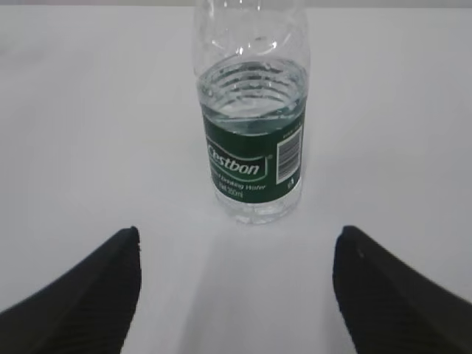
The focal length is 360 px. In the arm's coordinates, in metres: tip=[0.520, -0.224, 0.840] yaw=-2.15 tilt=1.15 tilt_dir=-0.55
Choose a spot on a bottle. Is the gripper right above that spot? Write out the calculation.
Bottle: pixel (241, 125)
Where the gripper would land: (243, 327)
Offset right in the picture ≈ 0.004 m
Offset up in the picture ≈ 0.071 m
Picture right, in the arm's axes = (cos(yaw), sin(yaw)) = (cos(-2.15), sin(-2.15)) = (-0.547, -0.837)
Picture up, in the arm's axes = (-sin(yaw), cos(yaw)) = (0.837, -0.547)
Move = offset right · picture right + offset up · picture up = 0.004 · (-0.547, -0.837) + 0.071 · (0.837, -0.547) = (0.057, -0.042) m
Target = tip + move = (0.520, -0.224) + (0.057, -0.042) = (0.577, -0.266) m
Distance to move = √(0.057² + (-0.042)²) = 0.071 m
Lined up (within 0.02 m)? 0.071 ≥ 0.02, so no
